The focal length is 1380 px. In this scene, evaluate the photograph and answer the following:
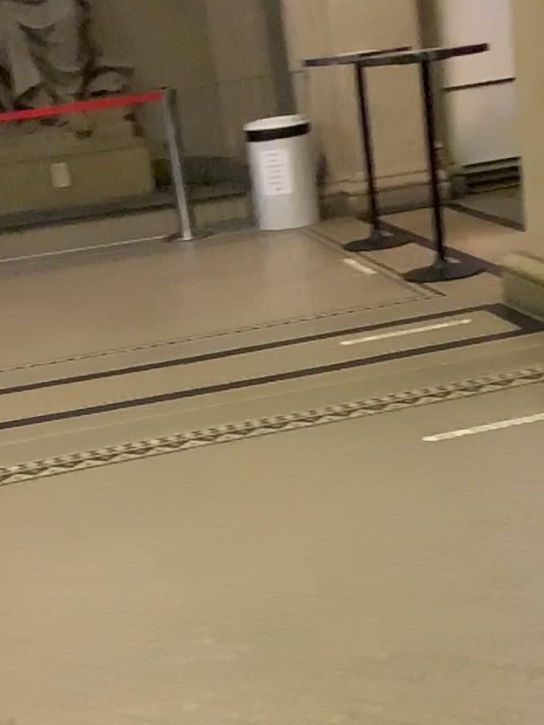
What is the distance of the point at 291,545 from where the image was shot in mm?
3735

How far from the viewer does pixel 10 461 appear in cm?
492

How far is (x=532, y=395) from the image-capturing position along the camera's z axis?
4863 mm

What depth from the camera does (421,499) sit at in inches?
156

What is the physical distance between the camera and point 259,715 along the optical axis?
2.81 metres

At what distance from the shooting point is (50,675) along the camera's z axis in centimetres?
314
